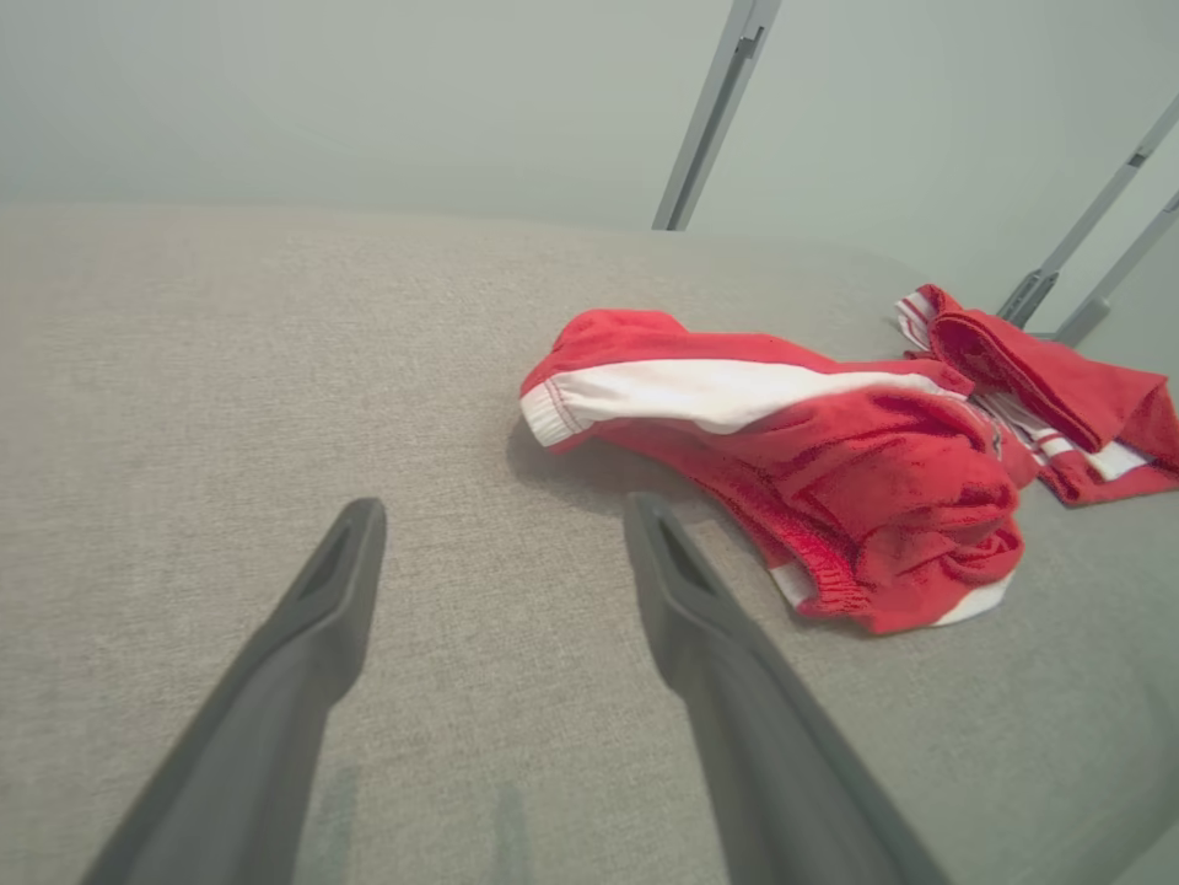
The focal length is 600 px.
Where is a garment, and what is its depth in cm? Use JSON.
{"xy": [839, 450], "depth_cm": 21.3}
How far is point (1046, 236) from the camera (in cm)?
111.9
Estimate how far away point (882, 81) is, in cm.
83.6
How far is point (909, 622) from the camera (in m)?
0.243
